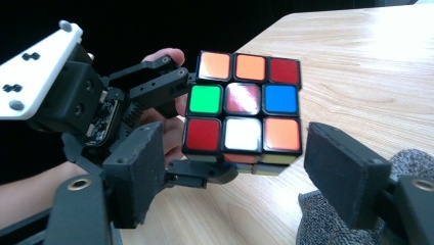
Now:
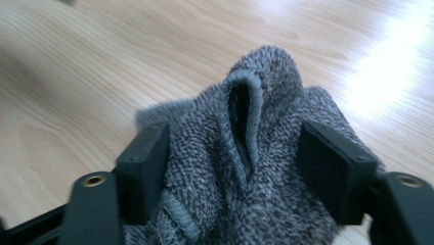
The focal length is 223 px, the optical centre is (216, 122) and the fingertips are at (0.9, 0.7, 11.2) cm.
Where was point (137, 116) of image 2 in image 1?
[299, 198]
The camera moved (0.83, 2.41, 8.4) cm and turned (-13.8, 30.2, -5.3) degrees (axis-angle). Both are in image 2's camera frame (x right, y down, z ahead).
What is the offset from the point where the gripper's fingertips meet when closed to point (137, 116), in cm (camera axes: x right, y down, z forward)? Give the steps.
Match in image 1: (299, 198)
Lens distortion: small
With the camera's turn undone = (299, 198) rotated by (13.8, -30.2, 5.3) degrees = (172, 140)
Shift in x = 172 - 137 = 35 px
Pixels from centre = 172 - 216 = -44 px
Depth = (focal length × move right - pixels from centre × move ahead) / shift = (223 × 0.83 - (-44) × 8.4) / 35 = (185.09 - (-369.6)) / 35 = 554.69 / 35 = 15.8 cm
Right of the camera = (x - centre x) × depth / focal length = (137 - 216) × 15.8 / 223 = -5.6 cm
Down from the camera = (y - centre y) × depth / focal length = (116 - 122) × 15.8 / 223 = -0.4 cm
From the fingertips = (right, down, depth) - fingertips = (-5.6, -0.4, 15.8) - (0.9, 0.7, 11.2) = (-6.5, -1.1, 4.6) cm
Is that point where the fingertips would close? no
